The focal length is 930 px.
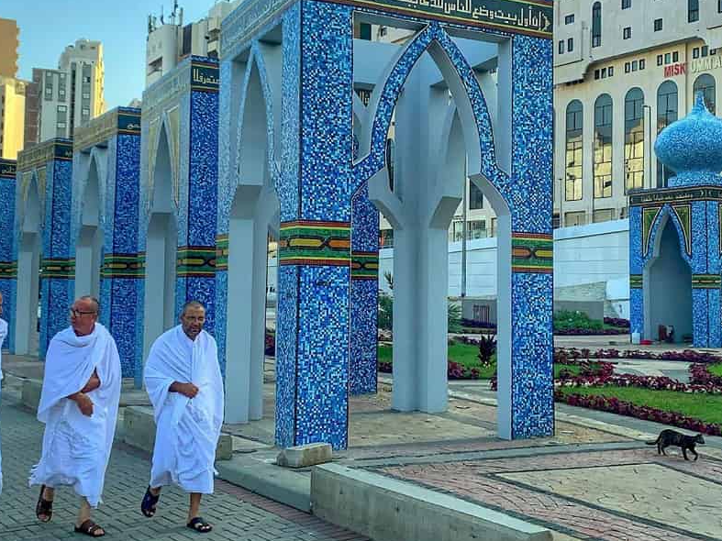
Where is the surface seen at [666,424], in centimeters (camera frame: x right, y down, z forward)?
(309, 156, 934)

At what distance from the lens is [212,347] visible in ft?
19.1

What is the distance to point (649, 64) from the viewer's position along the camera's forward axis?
40728mm

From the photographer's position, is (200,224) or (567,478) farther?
(200,224)

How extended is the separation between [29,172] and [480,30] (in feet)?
40.3

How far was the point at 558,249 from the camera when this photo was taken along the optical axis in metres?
32.8

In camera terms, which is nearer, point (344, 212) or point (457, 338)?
point (344, 212)

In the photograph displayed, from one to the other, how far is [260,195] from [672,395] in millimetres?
5612

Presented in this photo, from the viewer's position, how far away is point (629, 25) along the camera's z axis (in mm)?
40956

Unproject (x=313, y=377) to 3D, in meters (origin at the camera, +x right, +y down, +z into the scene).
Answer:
(-0.38, 0.85, 7.56)

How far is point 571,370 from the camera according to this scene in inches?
536

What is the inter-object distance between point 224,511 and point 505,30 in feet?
16.1

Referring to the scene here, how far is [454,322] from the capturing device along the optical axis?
82.9ft

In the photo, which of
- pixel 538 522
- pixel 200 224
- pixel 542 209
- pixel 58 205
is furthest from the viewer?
pixel 58 205

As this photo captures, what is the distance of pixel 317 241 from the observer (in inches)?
298

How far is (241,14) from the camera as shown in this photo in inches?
359

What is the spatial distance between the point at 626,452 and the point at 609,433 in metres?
1.08

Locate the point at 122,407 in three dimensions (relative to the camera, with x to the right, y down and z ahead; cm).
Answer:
(-232, 133, 935)

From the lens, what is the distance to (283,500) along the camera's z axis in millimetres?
6070

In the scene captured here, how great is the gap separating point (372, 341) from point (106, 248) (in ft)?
15.3

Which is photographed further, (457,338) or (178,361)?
(457,338)

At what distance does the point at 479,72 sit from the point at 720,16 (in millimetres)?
31799

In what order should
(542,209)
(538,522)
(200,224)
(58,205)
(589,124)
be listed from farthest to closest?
(589,124)
(58,205)
(200,224)
(542,209)
(538,522)
